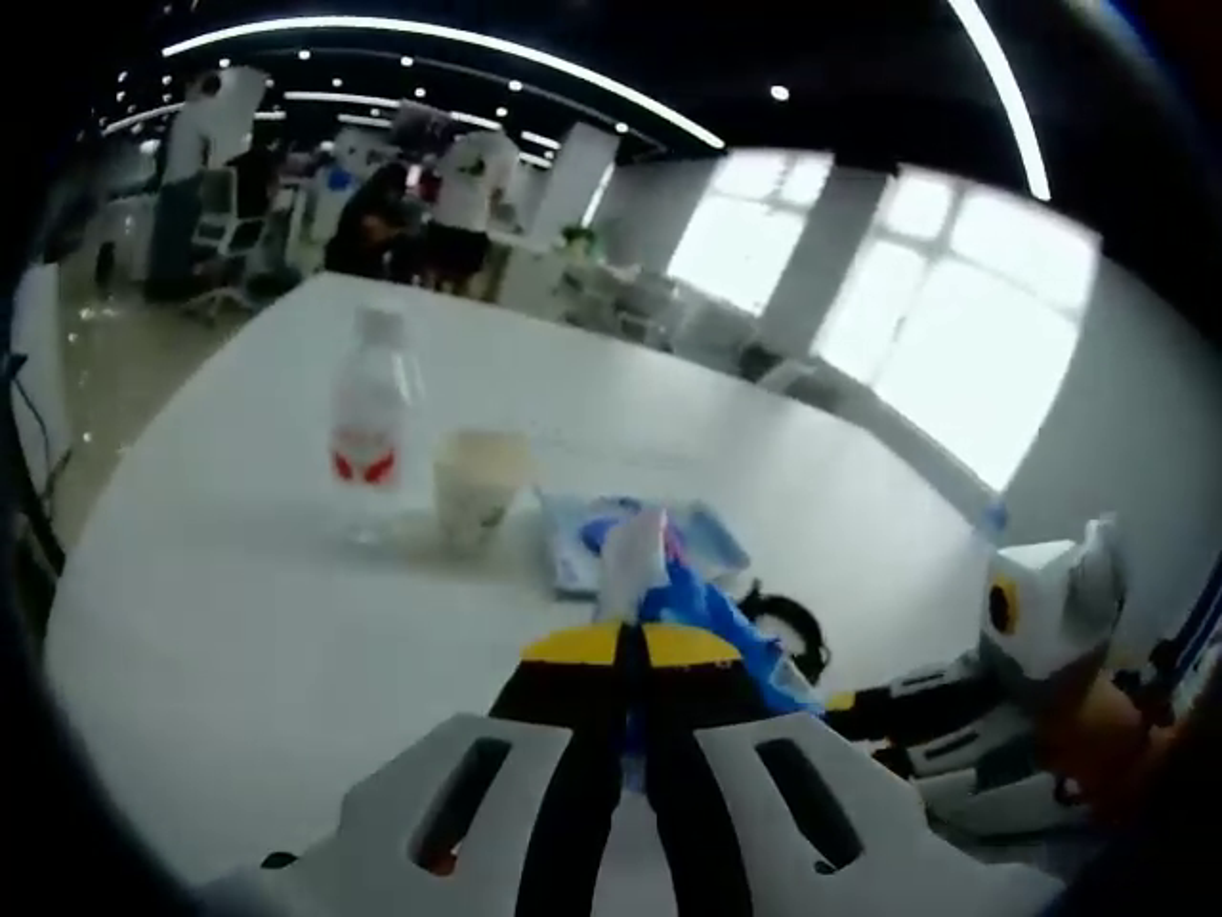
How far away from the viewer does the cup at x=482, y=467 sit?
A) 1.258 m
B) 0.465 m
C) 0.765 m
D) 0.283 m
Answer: D
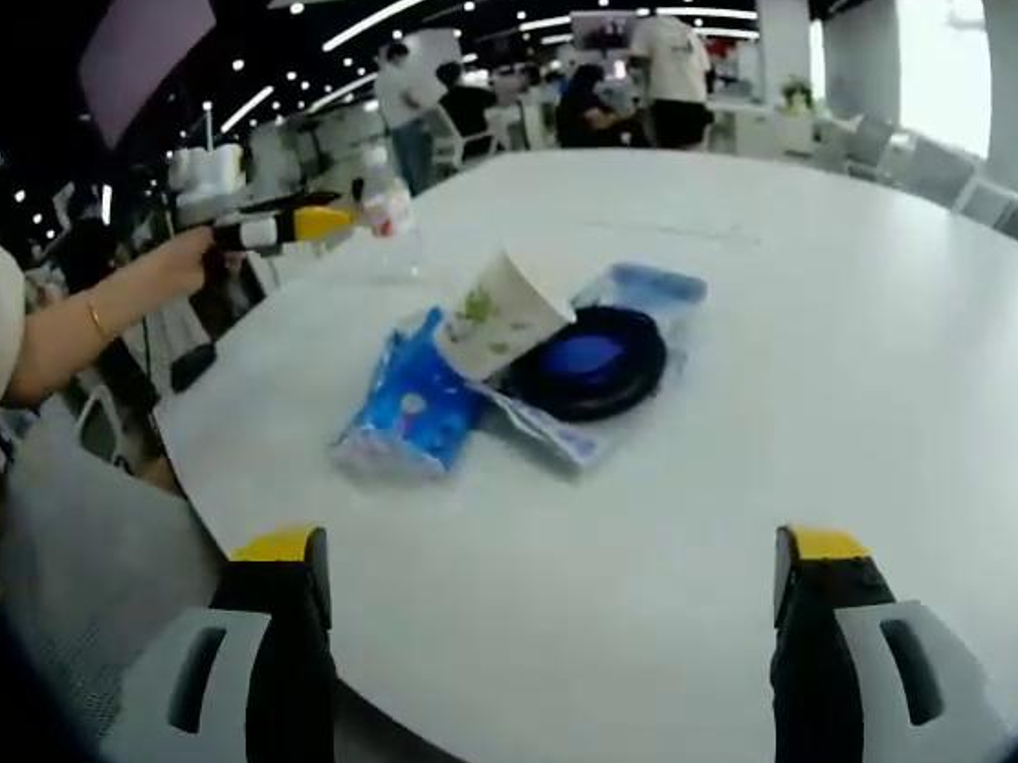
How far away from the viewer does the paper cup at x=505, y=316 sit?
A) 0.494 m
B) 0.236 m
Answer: B
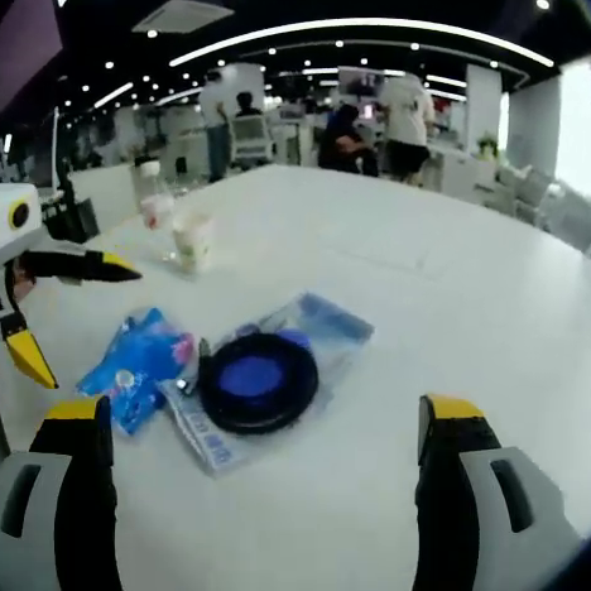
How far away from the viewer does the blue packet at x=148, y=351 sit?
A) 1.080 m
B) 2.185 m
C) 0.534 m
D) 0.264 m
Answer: D
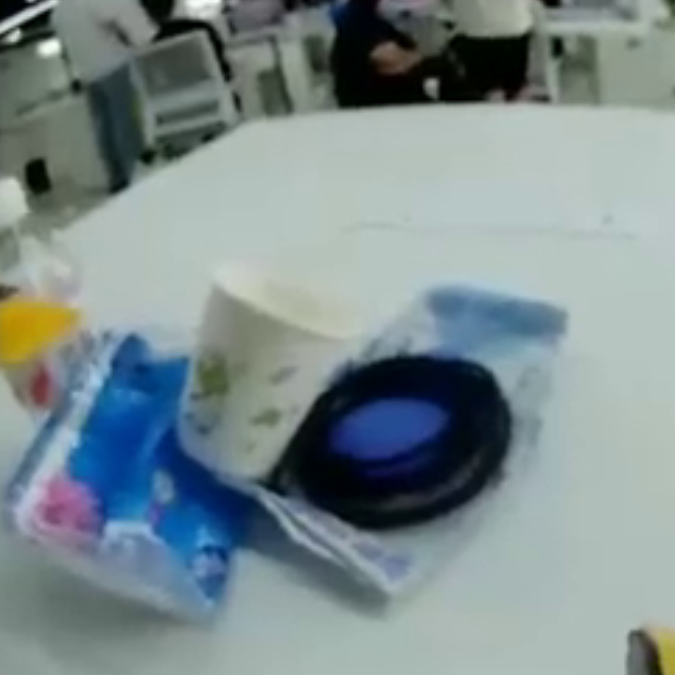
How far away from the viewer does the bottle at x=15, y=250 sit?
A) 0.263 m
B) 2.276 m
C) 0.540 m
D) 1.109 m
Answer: A
